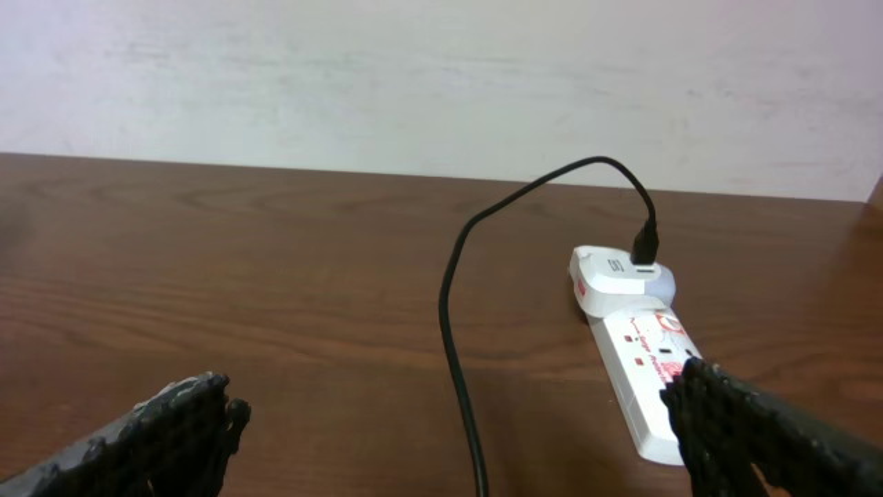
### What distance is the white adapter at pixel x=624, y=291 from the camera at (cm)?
34.9

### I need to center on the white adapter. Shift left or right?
right

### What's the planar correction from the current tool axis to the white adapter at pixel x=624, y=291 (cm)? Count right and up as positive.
14.5, -10.6

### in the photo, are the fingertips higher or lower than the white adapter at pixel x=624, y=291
lower

